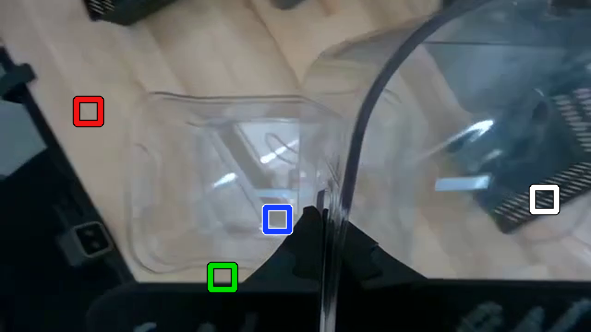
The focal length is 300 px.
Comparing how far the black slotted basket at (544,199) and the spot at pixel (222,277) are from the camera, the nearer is the black slotted basket at (544,199).
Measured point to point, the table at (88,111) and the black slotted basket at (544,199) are 591 millimeters apart.
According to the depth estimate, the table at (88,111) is 419 millimeters from the camera.
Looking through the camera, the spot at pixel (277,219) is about 395 millimeters away.
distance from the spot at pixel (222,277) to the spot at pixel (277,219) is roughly 111 millimeters
